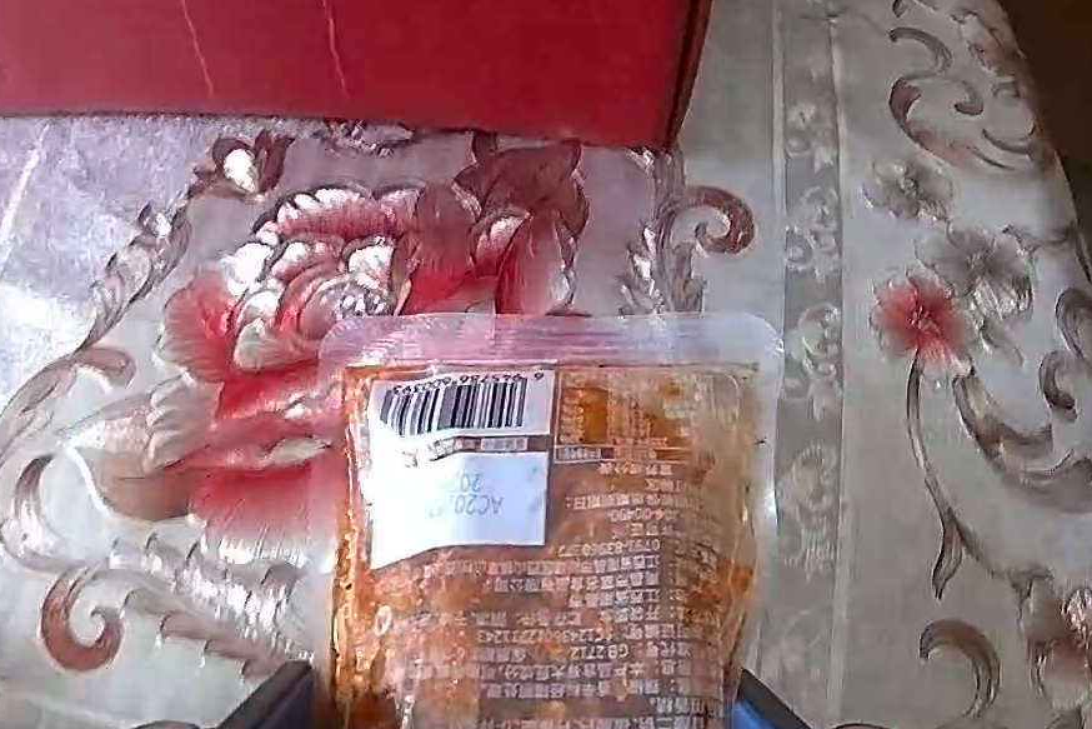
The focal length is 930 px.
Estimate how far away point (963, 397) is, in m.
0.186
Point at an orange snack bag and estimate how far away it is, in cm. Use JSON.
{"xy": [556, 493], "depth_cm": 14.1}
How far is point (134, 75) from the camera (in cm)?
20.7
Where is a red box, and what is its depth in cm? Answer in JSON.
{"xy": [459, 8], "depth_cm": 17.9}
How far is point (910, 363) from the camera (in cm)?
19.0
